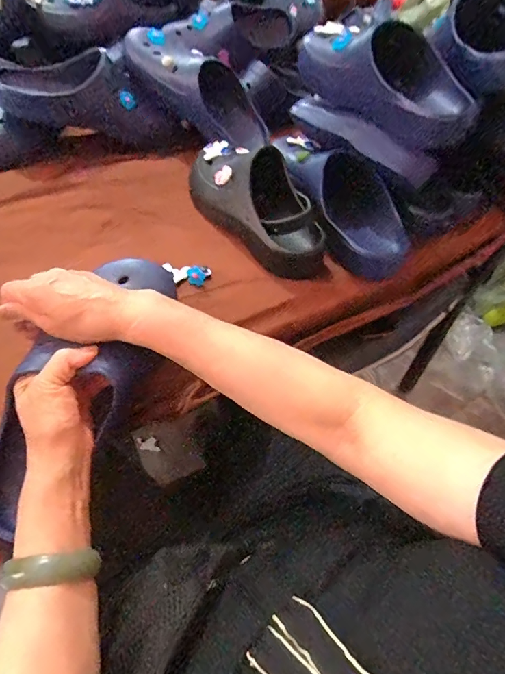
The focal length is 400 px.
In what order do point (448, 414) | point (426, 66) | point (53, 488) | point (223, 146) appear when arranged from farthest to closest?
point (448, 414) → point (223, 146) → point (426, 66) → point (53, 488)

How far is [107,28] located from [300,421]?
84.4cm

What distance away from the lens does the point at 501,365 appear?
1196 millimetres

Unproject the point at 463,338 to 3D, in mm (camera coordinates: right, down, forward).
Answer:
(669, 3, 1271)

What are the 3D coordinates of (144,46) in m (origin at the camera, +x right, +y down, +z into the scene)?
(-0.175, -0.470, 0.650)

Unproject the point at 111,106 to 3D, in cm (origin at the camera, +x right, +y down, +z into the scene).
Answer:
(-22.9, -37.6, 65.4)

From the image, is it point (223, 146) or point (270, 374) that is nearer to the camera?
point (270, 374)

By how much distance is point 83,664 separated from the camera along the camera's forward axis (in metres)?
0.264

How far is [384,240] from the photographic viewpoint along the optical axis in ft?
1.835

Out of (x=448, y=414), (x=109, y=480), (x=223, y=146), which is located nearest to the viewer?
(x=109, y=480)

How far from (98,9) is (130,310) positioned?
0.731 metres

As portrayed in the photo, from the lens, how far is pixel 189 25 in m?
0.758

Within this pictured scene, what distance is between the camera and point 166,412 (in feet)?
1.362

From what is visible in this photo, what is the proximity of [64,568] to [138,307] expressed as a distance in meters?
0.202

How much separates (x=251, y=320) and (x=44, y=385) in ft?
0.793

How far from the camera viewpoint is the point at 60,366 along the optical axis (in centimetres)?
32.8

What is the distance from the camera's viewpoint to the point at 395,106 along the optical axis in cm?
49.2

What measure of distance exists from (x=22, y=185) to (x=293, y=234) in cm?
41.5

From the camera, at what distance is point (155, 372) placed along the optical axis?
42.3cm

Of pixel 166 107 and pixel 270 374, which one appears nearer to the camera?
pixel 270 374

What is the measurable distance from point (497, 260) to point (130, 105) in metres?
1.239

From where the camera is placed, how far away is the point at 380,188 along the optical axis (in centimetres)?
56.0

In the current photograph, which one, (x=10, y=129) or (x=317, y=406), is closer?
(x=317, y=406)
